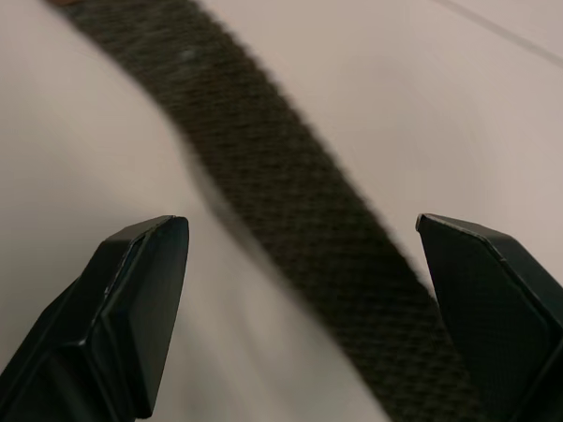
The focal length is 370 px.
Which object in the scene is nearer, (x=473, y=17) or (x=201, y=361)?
(x=201, y=361)

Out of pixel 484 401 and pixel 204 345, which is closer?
pixel 484 401

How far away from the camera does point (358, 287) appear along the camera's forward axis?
0.10 meters

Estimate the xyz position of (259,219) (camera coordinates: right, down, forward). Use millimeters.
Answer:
(-7, 2, 106)

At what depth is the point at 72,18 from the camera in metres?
0.11

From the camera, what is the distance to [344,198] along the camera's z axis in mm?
105

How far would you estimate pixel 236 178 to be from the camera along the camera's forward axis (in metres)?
0.11

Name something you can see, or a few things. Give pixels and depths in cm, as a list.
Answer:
- strap (287, 206): 10.5 cm

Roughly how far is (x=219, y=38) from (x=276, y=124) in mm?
33

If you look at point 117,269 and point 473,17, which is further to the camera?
point 473,17

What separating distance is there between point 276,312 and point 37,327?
0.06m

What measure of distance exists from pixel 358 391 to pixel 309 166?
0.210 ft

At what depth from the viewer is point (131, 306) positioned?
0.06 metres

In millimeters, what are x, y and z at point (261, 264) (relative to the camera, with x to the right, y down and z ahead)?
(-6, 15, 105)

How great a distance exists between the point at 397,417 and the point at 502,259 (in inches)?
2.15

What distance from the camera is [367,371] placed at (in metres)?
0.10

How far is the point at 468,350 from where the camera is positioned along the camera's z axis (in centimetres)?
7.4

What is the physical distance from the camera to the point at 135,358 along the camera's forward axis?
0.06 meters
